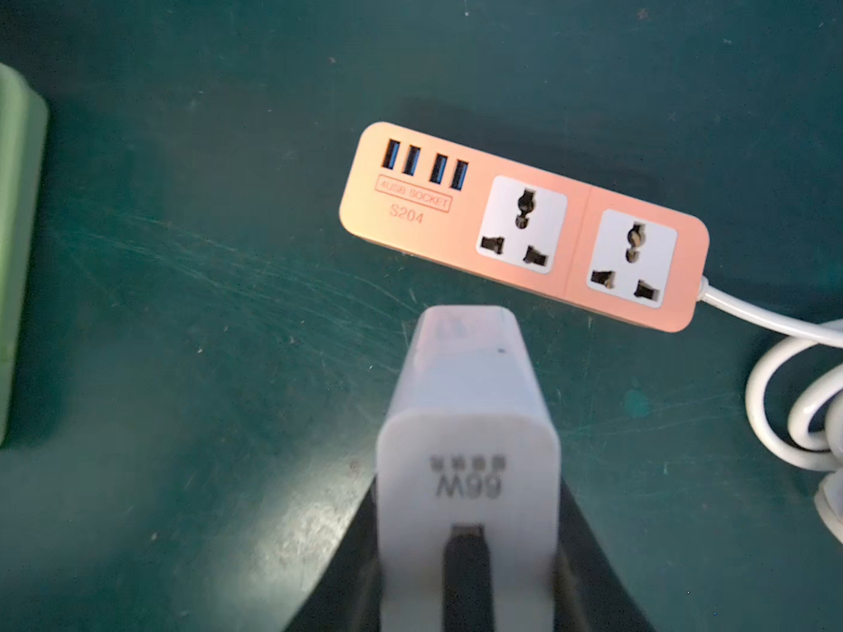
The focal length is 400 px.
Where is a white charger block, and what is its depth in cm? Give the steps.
Location: (467, 468)
Opposite edges: (376, 469), (560, 469)
Apparent size = 560 - 376 = 184 px
Actual size ~ 3.0 cm
Distance = focal length * actual size / apparent size = 400 * 3.0 / 184 = 6.5 cm
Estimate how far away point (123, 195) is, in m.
0.205
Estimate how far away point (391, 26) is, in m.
0.213
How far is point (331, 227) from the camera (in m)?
0.205
